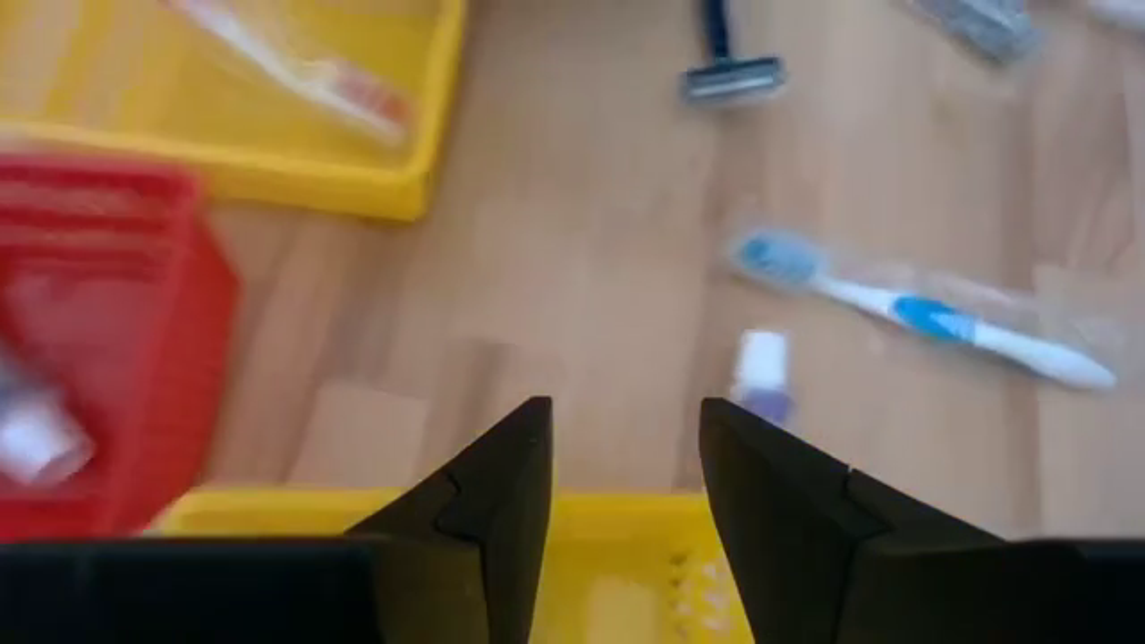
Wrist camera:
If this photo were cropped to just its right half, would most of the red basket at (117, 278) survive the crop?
No
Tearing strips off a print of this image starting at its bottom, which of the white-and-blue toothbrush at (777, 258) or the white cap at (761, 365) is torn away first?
The white cap
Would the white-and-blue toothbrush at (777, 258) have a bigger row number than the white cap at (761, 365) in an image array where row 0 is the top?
No
